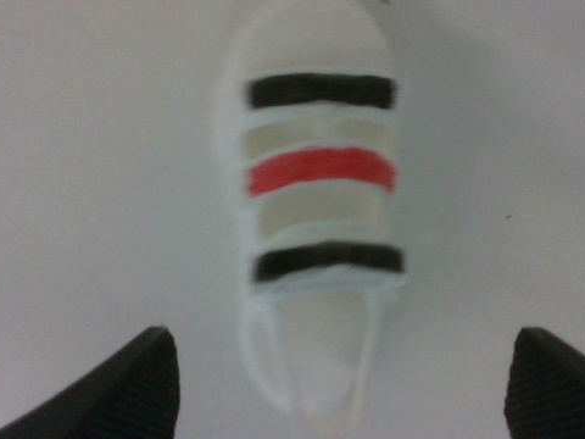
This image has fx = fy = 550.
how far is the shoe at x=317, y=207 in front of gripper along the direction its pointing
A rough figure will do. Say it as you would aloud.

Four centimetres

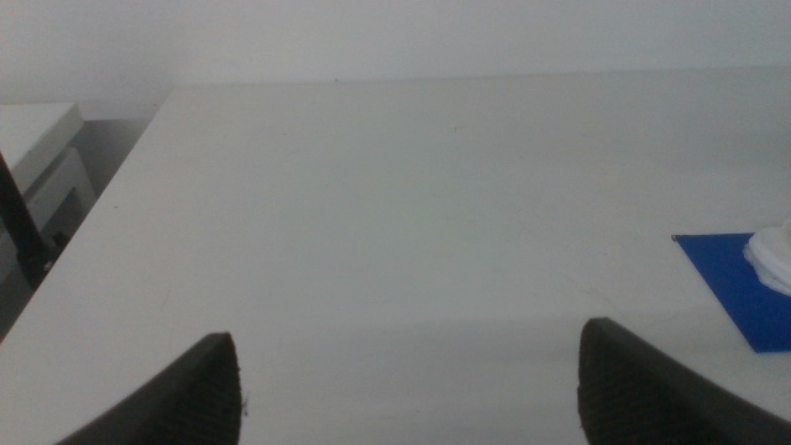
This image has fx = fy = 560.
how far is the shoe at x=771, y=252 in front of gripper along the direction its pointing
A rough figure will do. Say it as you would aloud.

Twenty centimetres

